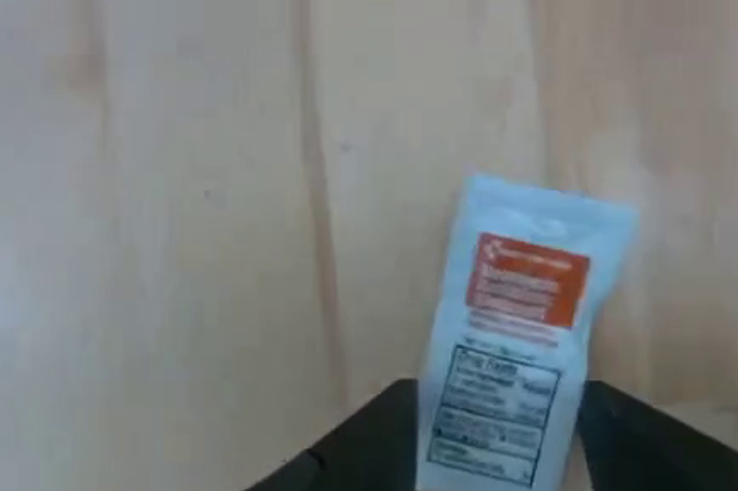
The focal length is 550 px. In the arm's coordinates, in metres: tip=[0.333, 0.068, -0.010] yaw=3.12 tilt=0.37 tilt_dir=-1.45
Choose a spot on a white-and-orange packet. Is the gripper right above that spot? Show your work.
White-and-orange packet: pixel (512, 340)
Where the gripper would land: (504, 402)
Offset right in the picture ≈ 0.002 m
Offset up in the picture ≈ 0.013 m
Picture right, in the arm's axes = (cos(yaw), sin(yaw)) = (cos(3.12), sin(3.12)) = (-1.000, 0.022)
Picture up, in the arm's axes = (-sin(yaw), cos(yaw)) = (-0.022, -1.000)
Move = offset right × picture right + offset up × picture up = 0.002 × (-1.000, 0.022) + 0.013 × (-0.022, -1.000) = (-0.002, -0.013) m
Target = tip + move = (0.333, 0.068) + (-0.002, -0.013) = (0.331, 0.055) m
Distance to move = √((-0.002)² + (-0.013)²) = 0.013 m
Lined up (within 0.02 m)? 0.013 < 0.02, so yes
